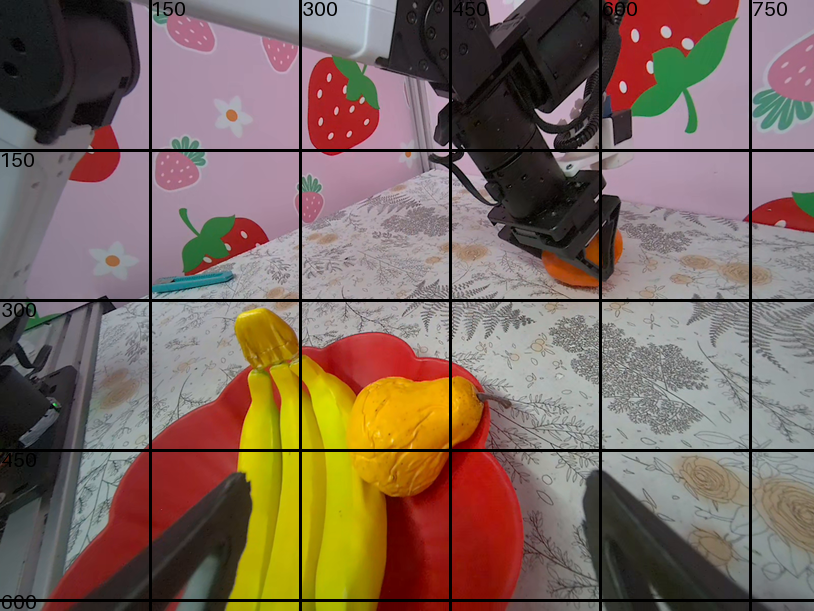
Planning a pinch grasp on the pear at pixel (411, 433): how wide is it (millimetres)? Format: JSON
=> {"estimate_mm": 65}
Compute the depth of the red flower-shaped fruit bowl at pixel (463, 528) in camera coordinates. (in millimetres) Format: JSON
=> {"estimate_mm": 189}
